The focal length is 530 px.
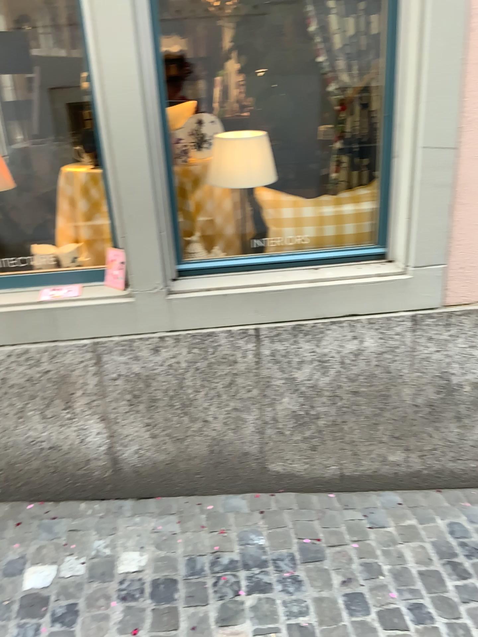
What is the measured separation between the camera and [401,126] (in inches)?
77.0

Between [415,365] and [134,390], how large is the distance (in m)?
1.13

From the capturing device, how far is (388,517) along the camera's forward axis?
2172mm

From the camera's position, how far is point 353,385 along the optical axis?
84.7 inches

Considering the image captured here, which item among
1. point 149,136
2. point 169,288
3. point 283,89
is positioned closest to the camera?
point 149,136

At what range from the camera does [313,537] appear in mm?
2059

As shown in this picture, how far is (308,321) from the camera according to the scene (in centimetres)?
205

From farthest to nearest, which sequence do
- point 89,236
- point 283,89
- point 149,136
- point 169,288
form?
point 283,89, point 89,236, point 169,288, point 149,136

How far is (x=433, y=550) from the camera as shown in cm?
203

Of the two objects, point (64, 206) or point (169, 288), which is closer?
point (169, 288)

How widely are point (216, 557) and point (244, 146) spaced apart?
155 cm

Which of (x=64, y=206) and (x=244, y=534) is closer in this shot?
(x=244, y=534)

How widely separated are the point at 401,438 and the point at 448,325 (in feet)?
1.72

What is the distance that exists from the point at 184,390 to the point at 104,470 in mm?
495

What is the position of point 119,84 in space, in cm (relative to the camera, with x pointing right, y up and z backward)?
(-39, 76, -177)

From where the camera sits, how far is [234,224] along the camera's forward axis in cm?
237

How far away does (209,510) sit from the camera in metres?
2.18

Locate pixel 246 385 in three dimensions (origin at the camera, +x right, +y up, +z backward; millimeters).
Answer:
(34, -295, -2117)

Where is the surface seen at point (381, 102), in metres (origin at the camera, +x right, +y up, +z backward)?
(0.58, 0.85, -2.15)

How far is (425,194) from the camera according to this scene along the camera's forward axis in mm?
1946

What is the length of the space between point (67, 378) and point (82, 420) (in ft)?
0.63

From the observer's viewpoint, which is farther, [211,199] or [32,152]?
[32,152]

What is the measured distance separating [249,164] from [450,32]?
0.81 meters
